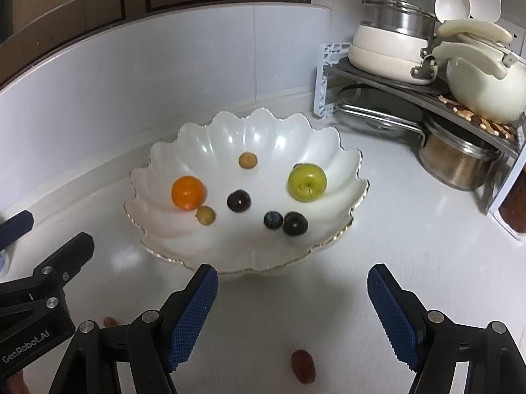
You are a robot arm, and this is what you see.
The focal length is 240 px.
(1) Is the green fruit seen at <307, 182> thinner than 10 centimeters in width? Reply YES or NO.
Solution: YES
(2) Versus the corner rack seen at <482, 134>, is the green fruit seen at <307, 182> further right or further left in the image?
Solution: left
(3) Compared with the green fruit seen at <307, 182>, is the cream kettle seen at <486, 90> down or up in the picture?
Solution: up
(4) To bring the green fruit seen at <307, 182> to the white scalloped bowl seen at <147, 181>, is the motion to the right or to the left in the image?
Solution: left
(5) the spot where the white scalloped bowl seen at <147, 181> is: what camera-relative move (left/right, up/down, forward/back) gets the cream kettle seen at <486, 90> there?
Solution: left by 46.4 centimeters, then down by 13.6 centimeters, then forward by 2.1 centimeters
